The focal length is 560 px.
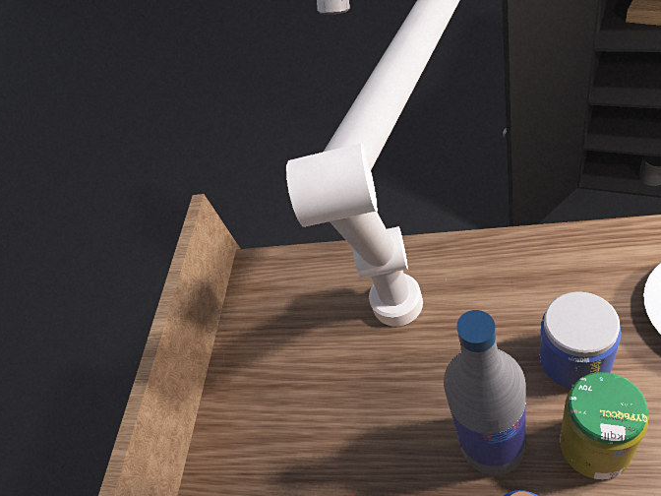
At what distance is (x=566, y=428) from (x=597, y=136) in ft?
4.19

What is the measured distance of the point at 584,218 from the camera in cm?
170.0

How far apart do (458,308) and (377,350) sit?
0.430 feet

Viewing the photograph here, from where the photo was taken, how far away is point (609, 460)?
22.61 inches

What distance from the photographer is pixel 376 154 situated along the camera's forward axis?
18.97 inches

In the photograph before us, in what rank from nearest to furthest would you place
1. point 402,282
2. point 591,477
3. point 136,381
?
1. point 591,477
2. point 136,381
3. point 402,282

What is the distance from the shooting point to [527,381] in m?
0.72

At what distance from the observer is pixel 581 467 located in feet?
2.05

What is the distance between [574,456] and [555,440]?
0.197 ft

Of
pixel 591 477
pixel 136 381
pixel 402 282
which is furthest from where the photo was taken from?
pixel 402 282

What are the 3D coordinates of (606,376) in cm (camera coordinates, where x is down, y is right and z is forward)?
(12.8, 27.6, 57.0)

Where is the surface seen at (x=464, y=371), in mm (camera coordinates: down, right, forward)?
(110, 120, 507)

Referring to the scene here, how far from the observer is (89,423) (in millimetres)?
1742

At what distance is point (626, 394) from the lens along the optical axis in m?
0.56

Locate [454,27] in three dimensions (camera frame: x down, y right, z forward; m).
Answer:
(-0.942, 0.530, 2.415)

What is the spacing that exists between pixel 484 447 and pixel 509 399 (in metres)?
0.10

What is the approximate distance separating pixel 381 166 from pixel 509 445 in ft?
5.07

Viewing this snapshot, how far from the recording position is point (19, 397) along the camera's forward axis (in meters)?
1.88

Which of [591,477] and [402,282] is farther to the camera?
[402,282]

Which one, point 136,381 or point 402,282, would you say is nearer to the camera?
point 136,381

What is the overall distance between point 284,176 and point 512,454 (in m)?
1.66

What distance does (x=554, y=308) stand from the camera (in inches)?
25.88

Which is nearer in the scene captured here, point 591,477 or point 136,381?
point 591,477
